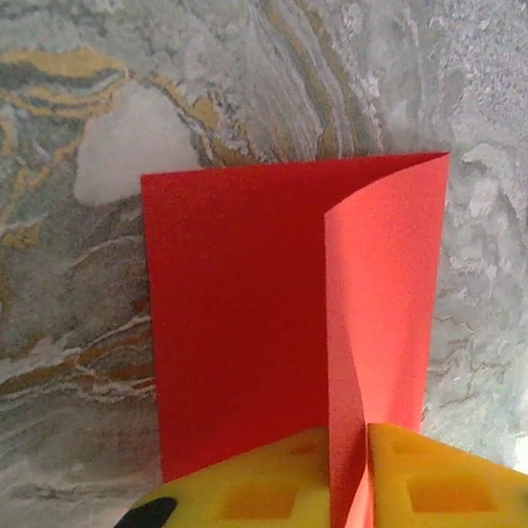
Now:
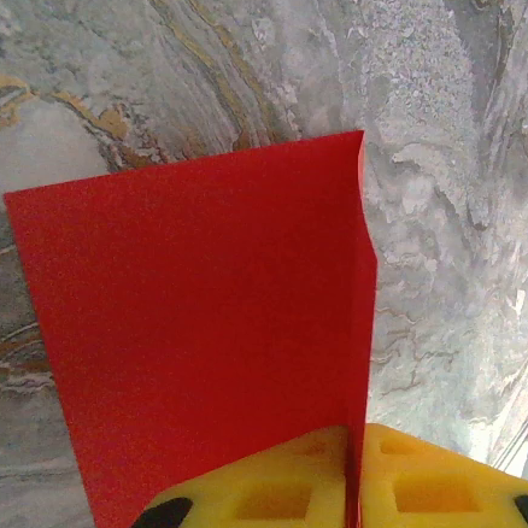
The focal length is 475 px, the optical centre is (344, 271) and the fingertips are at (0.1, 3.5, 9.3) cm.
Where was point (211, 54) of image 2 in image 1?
[302, 41]
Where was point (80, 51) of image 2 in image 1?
[178, 32]
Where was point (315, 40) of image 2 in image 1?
[399, 30]
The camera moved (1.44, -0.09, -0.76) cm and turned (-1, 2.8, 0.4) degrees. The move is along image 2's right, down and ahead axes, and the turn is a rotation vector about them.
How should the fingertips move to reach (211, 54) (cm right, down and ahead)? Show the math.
In image 1: (302, 41)
Lens distortion: small
With the camera's turn undone = (302, 41) rotated by (1, -2.8, -0.4) degrees = (276, 30)
Disparity in x = 276 - 211 = 65 px
Pixels from centre = 276 - 344 = -68 px
Depth = (focal length * move right - pixels from centre * move ahead) / disparity = (475 * 1.44 - (-68) * (-0.76)) / 65 = (684 - 51.68) / 65 = 632.32 / 65 = 9.7 cm
Right of the camera = (x - centre x) * depth / focal length = (211 - 344) * 9.7 / 475 = -2.7 cm
Down from the camera = (y - centre y) * depth / focal length = (54 - 271) * 9.7 / 475 = -4.4 cm
From the fingertips = (right, down, depth) - fingertips = (-2.7, -4.4, 9.7) - (0.1, 3.5, 9.3) = (-2.8, -7.9, 0.4) cm
Is that point where the fingertips would close? no
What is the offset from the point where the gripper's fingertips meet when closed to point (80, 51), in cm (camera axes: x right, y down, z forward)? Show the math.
In image 1: (178, 32)
Lens distortion: small
With the camera's turn undone = (178, 32) rotated by (1, -2.8, -0.4) degrees = (148, 18)
Disparity in x = 148 - 80 = 68 px
Pixels from centre = 148 - 344 = -196 px
Depth = (focal length * move right - pixels from centre * move ahead) / disparity = (475 * 1.44 - (-196) * (-0.76)) / 68 = (684 - 148.96) / 68 = 535.04 / 68 = 7.9 cm
Right of the camera = (x - centre x) * depth / focal length = (80 - 344) * 7.9 / 475 = -4.4 cm
Down from the camera = (y - centre y) * depth / focal length = (51 - 271) * 7.9 / 475 = -3.7 cm
From the fingertips = (right, down, depth) - fingertips = (-4.4, -3.7, 7.9) - (0.1, 3.5, 9.3) = (-4.5, -7.2, -1.4) cm
Is that point where the fingertips would close? no
